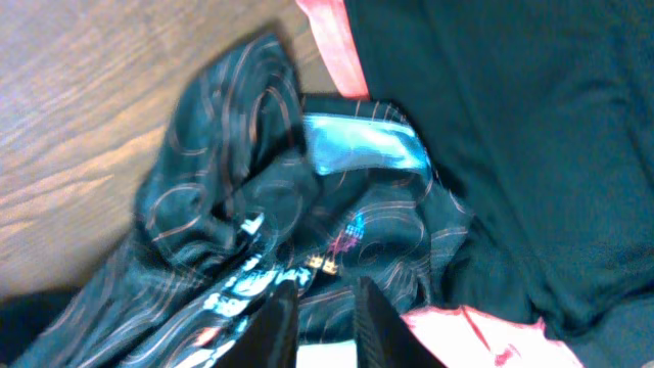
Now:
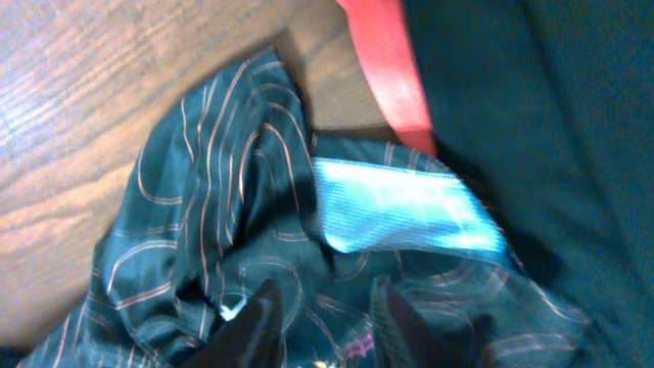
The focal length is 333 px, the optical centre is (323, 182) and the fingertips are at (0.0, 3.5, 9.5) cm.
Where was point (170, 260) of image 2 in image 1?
[197, 199]
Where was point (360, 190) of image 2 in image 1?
[337, 134]
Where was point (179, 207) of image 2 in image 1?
[202, 155]
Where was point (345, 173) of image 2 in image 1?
[327, 122]
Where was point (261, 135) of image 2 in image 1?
[265, 96]
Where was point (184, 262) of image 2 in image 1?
[210, 194]
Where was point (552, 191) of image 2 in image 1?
[454, 136]
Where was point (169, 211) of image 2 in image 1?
[193, 160]
